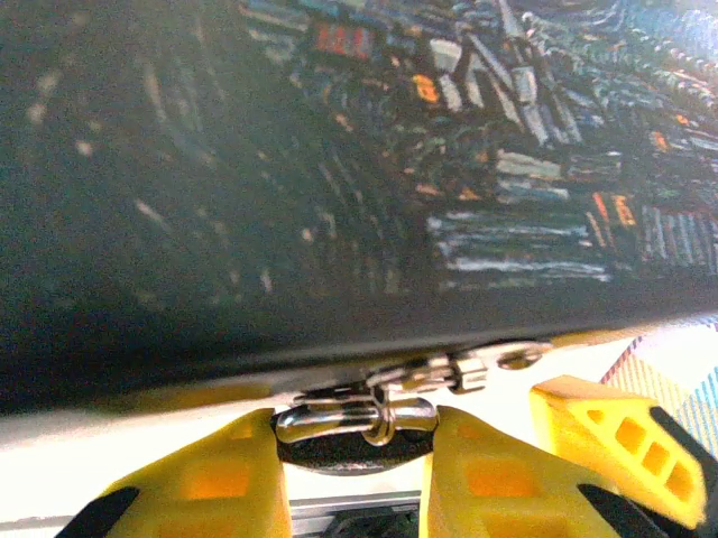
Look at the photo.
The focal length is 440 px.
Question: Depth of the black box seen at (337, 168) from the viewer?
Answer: 62 millimeters

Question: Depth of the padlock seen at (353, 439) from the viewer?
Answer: 88 millimeters

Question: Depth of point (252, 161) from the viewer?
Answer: 57 millimeters

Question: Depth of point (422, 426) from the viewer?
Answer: 84 millimeters

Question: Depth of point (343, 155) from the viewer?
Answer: 63 millimeters

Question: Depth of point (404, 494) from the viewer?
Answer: 493 millimeters

